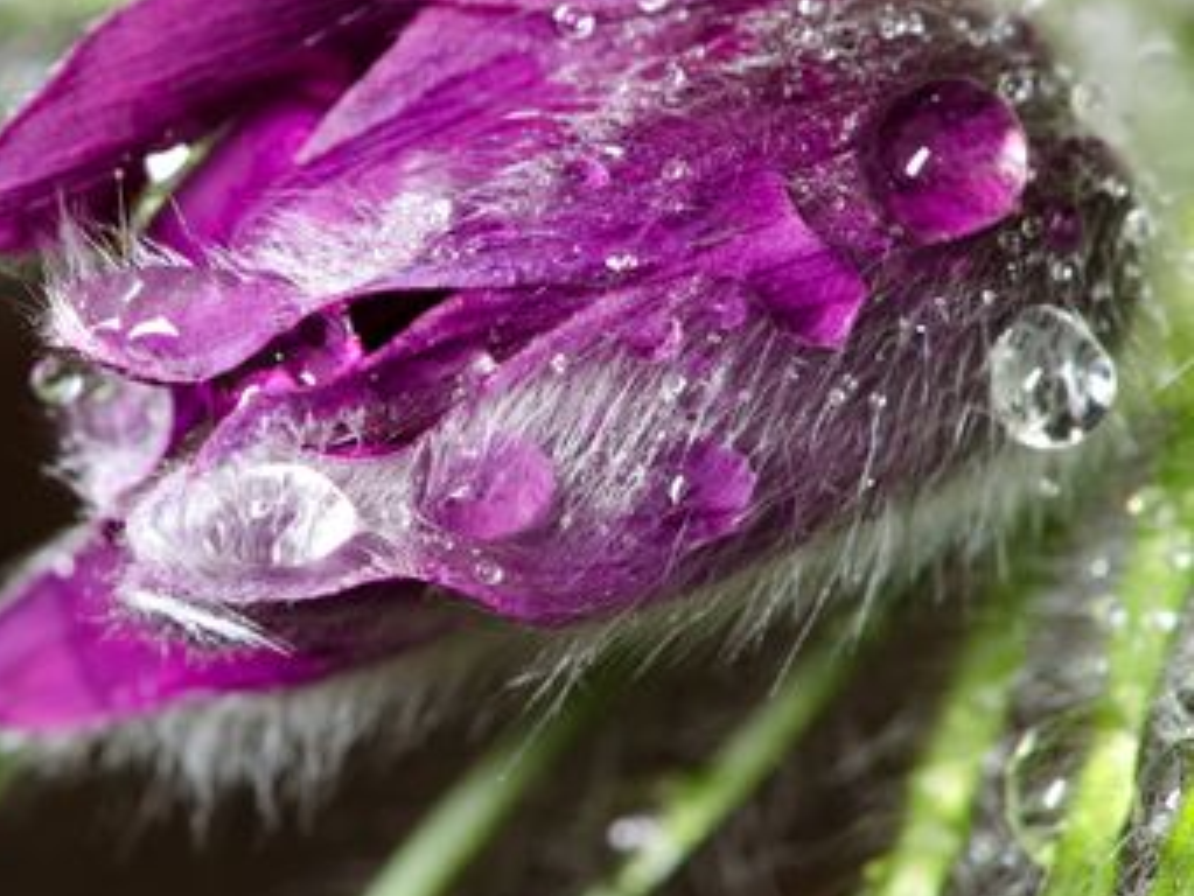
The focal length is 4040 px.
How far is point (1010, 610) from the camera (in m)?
0.128
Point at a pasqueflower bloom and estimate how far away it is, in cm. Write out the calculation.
Pixel: (523, 288)
Edge pixels: (50, 393), (1101, 152)
Size in pixels = √((1101 - 50)² + (393 - 152)²) = 1078 px
True size ≈ 3.0 cm
Distance = focal length · true size / size in pixels = 4040 · 3.0 / 1078 = 11.2 cm
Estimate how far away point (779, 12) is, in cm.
11.5
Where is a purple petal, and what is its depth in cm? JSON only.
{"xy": [127, 656], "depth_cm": 12.1}
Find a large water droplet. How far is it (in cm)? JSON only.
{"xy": [243, 526], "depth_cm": 10.5}
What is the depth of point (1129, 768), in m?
0.116
